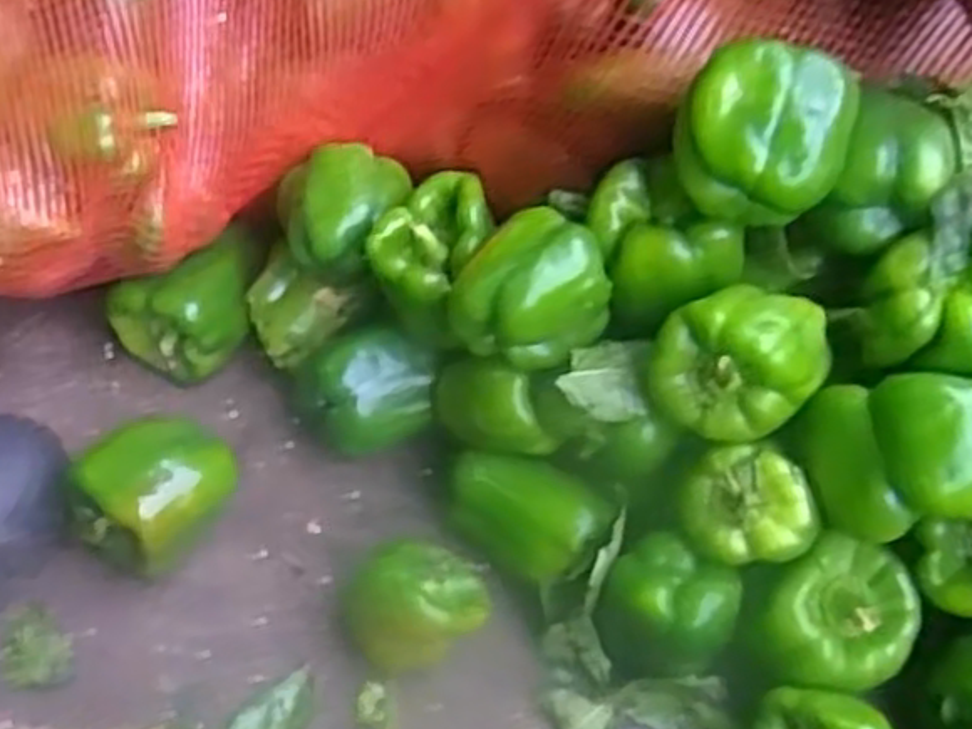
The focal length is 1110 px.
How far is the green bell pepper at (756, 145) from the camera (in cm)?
49.9
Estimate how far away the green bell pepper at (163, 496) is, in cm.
62.0
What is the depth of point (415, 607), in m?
0.562
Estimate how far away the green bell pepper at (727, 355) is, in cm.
52.8
